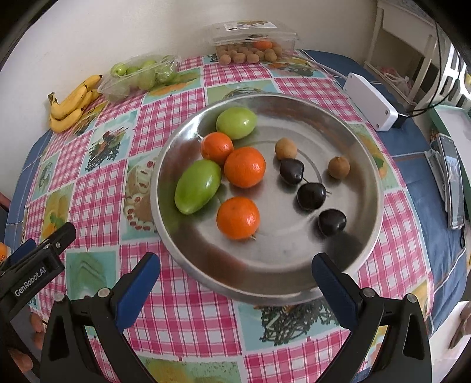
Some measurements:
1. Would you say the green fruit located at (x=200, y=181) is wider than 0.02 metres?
Yep
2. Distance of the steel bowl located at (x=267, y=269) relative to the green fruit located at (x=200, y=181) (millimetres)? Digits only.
101
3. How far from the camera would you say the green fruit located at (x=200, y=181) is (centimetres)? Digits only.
16.2
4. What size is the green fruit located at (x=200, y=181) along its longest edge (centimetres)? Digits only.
5.6
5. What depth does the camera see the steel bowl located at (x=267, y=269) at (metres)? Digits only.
0.154
